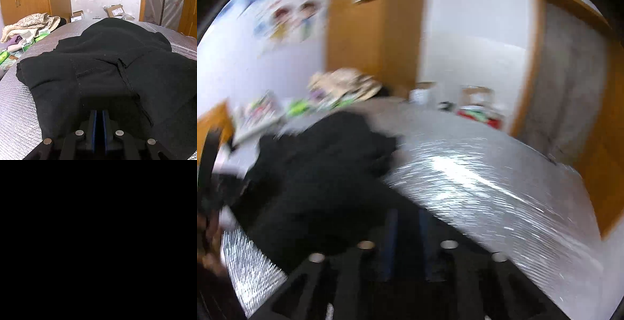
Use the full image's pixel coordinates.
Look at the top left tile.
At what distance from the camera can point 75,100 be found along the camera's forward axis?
124mm

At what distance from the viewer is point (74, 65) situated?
0.469 ft

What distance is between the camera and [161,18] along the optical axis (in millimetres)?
1252

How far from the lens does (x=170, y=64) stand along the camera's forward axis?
139 mm

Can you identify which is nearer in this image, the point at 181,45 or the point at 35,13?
the point at 181,45

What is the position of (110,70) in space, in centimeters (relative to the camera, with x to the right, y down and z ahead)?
(1.8, -1.4, 15.0)

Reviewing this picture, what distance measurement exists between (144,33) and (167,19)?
1736 millimetres

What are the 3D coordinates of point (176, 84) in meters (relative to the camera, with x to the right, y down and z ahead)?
(0.120, 0.005, 0.127)

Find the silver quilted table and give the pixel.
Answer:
[8, 119]

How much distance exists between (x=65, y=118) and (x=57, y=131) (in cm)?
1.8

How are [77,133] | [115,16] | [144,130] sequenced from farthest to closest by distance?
[115,16], [144,130], [77,133]

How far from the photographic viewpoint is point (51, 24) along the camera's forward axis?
64.5 centimetres

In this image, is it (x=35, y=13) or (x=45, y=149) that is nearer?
(x=45, y=149)

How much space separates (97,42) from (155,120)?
0.536ft

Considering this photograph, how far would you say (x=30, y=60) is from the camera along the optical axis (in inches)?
5.22

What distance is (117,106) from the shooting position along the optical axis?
0.122 m

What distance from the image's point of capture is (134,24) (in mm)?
229

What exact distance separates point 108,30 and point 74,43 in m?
0.080
